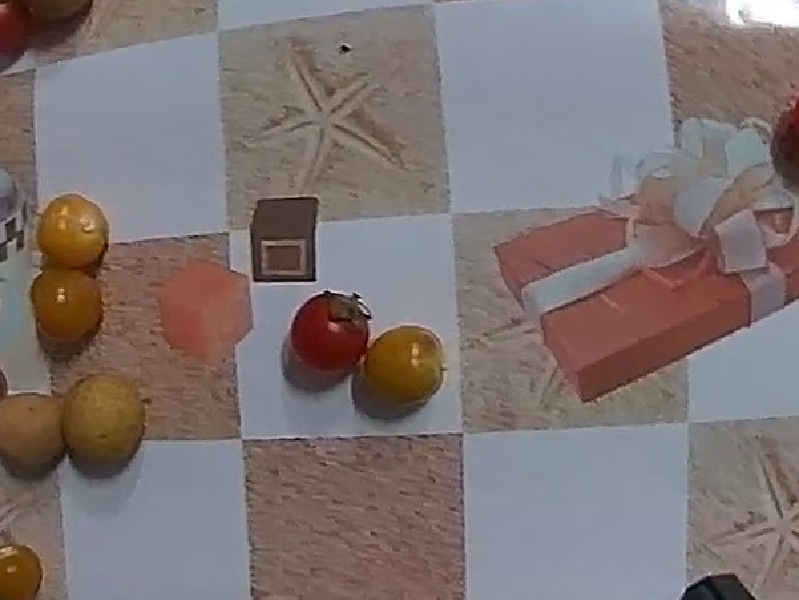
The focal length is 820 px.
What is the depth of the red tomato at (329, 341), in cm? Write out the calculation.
True size ≈ 2.2 cm
Edge pixels: (329, 292), (329, 373)
Size in pixels = 373 - 292 = 81 px
Depth = focal length * true size / size in pixels = 820 * 2.2 / 81 = 22.3 cm
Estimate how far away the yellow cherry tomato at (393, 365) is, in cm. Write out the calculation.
True size ≈ 2.2 cm
Edge pixels: (362, 365), (444, 365)
Size in pixels = 444 - 362 = 82 px
Depth = focal length * true size / size in pixels = 820 * 2.2 / 82 = 22.0 cm
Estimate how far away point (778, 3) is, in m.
0.20
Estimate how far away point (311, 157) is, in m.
0.24
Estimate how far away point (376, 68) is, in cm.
22.9
